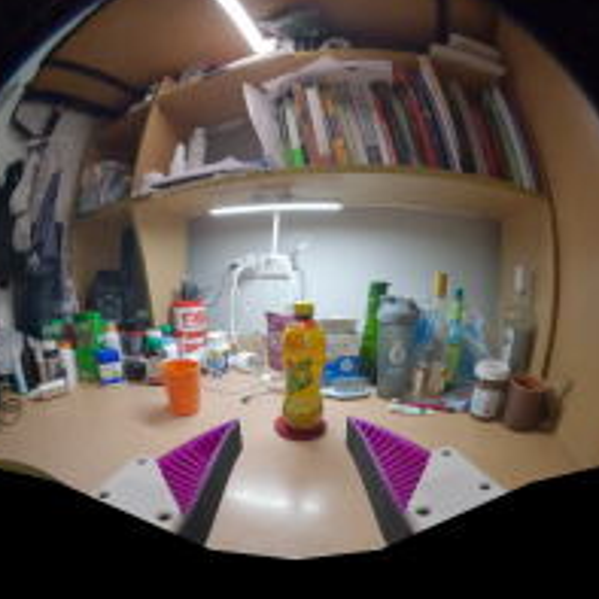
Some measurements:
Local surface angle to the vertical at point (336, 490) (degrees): 90
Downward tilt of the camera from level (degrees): 5
